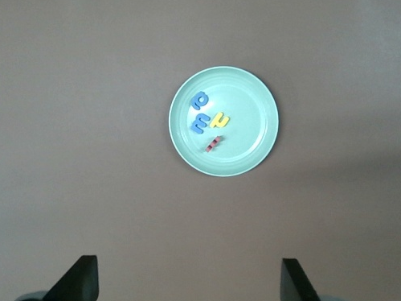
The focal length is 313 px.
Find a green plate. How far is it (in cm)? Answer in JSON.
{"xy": [252, 132], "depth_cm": 58.2}
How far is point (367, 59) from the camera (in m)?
0.546
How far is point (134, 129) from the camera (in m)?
0.610
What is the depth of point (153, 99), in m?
0.597
